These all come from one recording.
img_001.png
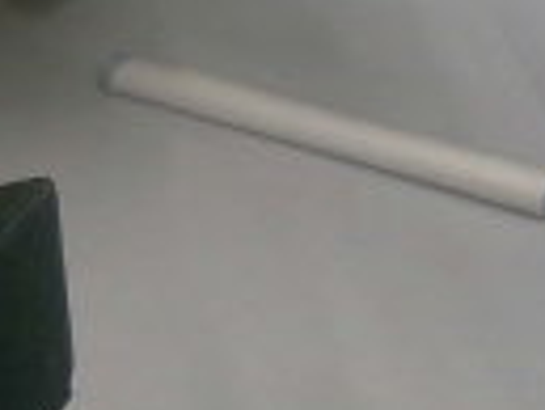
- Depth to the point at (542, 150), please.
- From the viewpoint of this photo, the point at (542, 150) is 27.1 centimetres away.
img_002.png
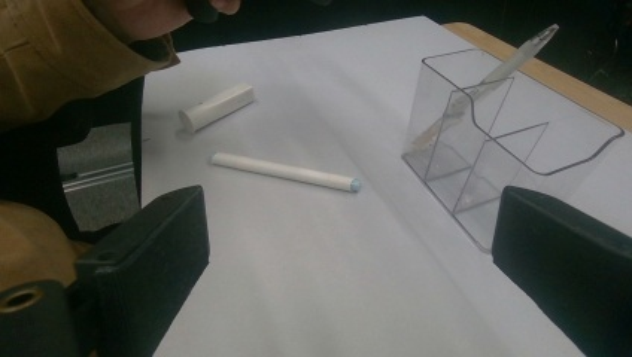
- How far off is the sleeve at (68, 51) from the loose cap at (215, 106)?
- Straight-line distance, the loose cap at (215, 106) to the sleeve at (68, 51): 13.6 centimetres.
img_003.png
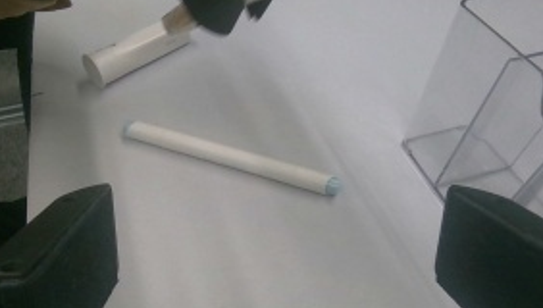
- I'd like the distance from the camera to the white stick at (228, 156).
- The image puts the white stick at (228, 156) at a depth of 26.4 centimetres.
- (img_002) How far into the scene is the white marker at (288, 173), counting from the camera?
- In camera coordinates, the white marker at (288, 173) has a depth of 29.7 centimetres.
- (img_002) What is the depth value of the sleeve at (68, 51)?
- The range from the camera to the sleeve at (68, 51) is 25.4 centimetres.
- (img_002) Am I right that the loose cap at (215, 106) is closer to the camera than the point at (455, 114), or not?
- no
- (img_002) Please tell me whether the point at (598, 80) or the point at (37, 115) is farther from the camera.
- From the camera's viewpoint, the farther of the point at (598, 80) and the point at (37, 115) is the point at (598, 80).
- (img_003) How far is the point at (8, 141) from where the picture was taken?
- The point at (8, 141) has a depth from the camera of 111.8 centimetres.
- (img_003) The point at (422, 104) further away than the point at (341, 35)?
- no
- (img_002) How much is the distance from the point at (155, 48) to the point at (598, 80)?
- The Euclidean distance from the point at (155, 48) to the point at (598, 80) measures 215.7 centimetres.
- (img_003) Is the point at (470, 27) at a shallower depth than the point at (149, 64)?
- yes
